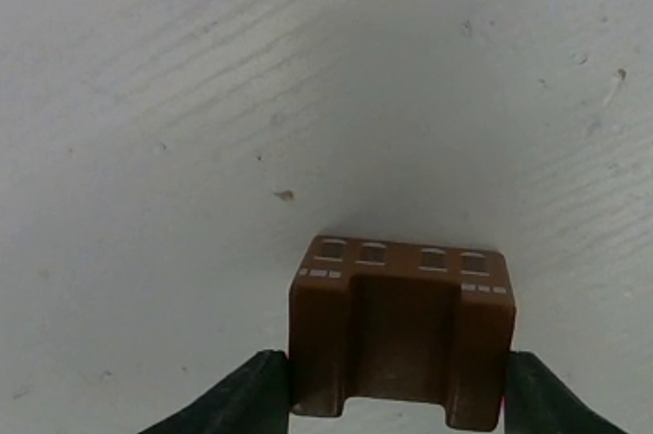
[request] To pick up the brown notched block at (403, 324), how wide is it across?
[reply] 44 millimeters
